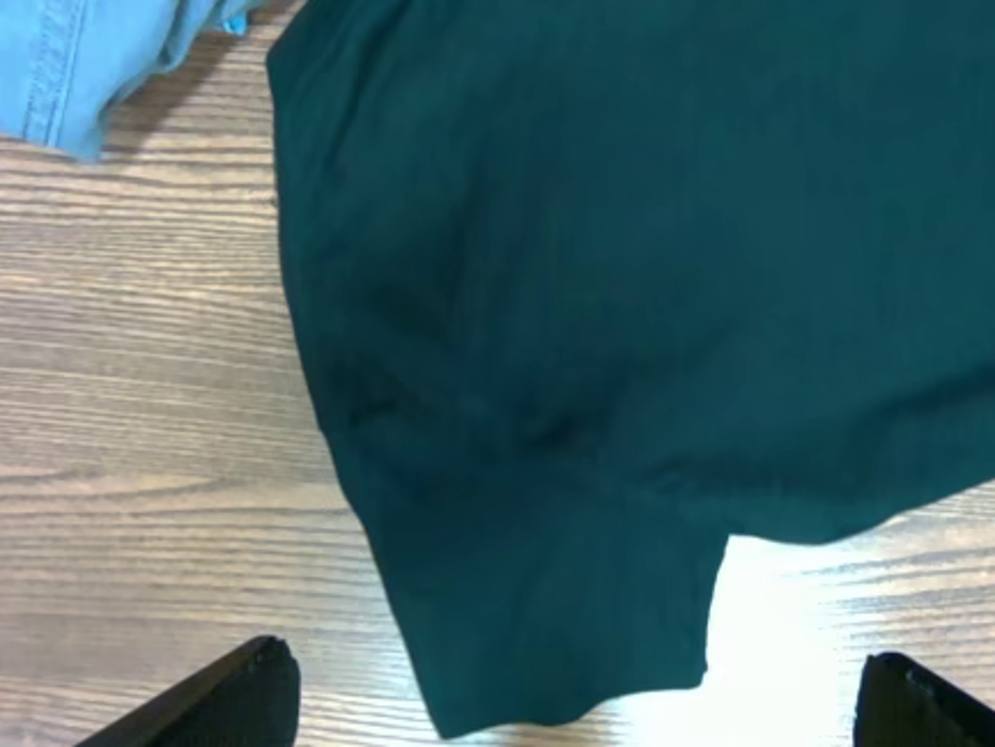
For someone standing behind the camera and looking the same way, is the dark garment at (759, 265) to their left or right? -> right
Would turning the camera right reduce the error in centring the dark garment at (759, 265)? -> yes
